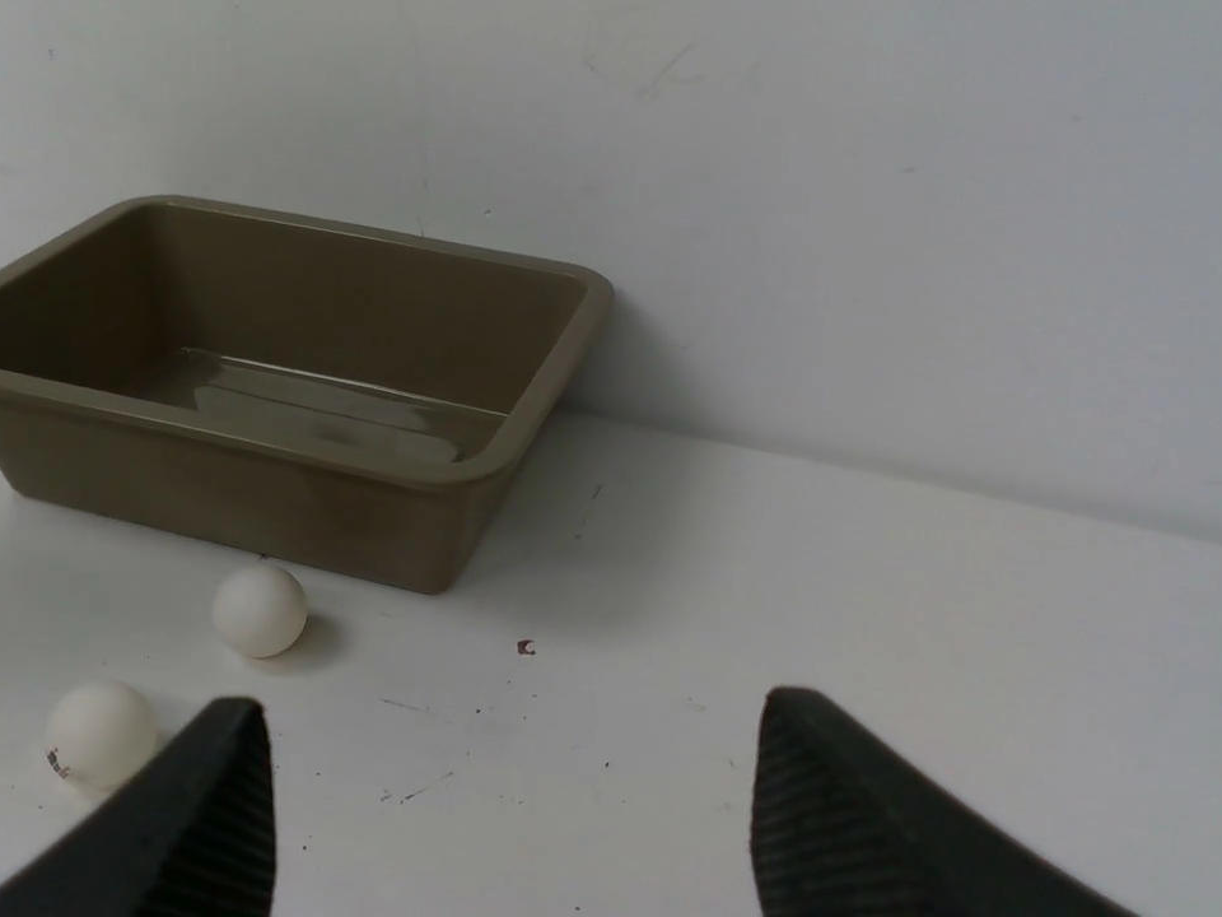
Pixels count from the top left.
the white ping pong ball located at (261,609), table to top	3.6 centimeters
